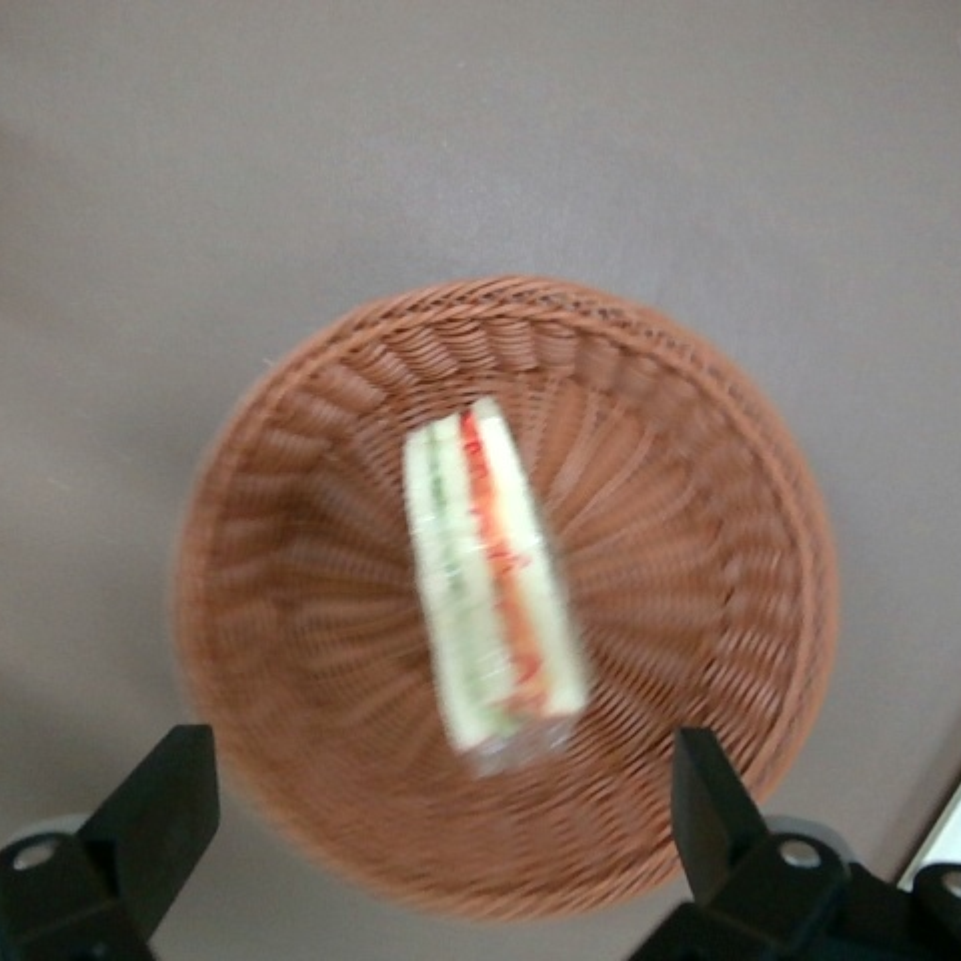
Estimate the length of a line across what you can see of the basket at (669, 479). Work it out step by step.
True span ≈ 28.7 cm
Edges: (263, 809), (745, 381)
Span in the image = √((745 − 263)² + (809 − 381)²) = 645 px
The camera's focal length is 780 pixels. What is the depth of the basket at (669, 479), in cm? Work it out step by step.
Distance from the camera = focal length × true span / span in the image = 780 × 28.7 / 645 = 34.7 cm
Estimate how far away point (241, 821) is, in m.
0.414
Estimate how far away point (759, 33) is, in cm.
36.1
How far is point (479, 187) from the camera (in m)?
0.370
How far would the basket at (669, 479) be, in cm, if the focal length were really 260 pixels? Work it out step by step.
Distance from the camera = focal length × true span / span in the image = 260 × 28.7 / 645 = 11.6 cm
